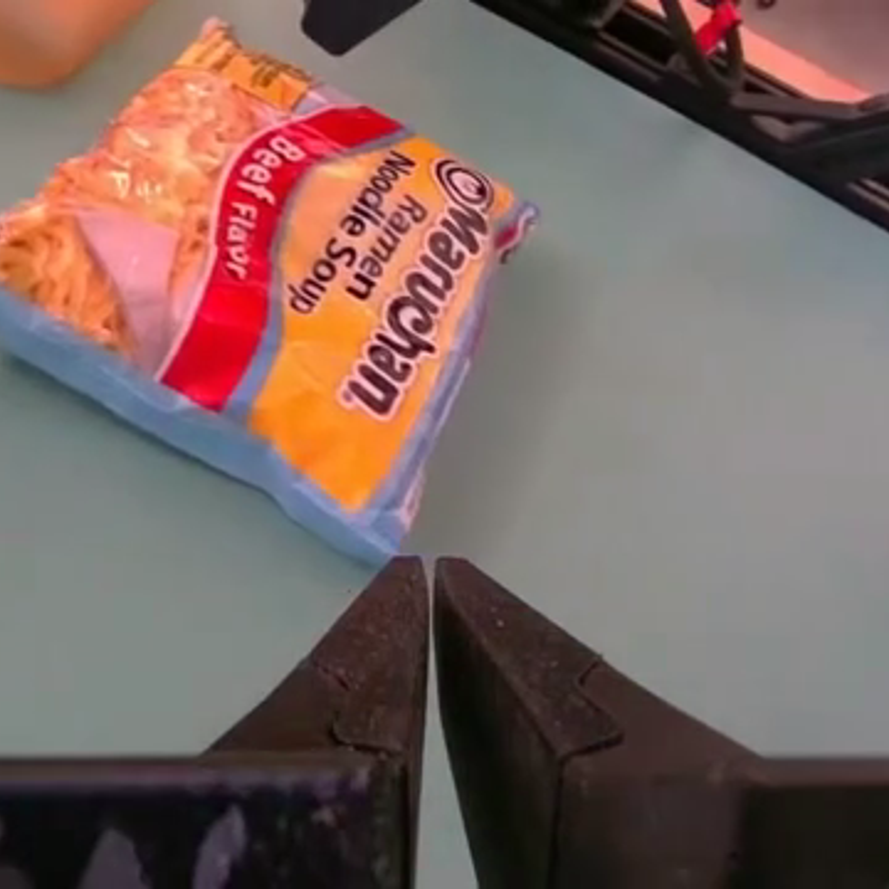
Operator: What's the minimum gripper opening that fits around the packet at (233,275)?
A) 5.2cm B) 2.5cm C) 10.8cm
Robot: C
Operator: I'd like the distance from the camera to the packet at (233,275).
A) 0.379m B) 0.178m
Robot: B
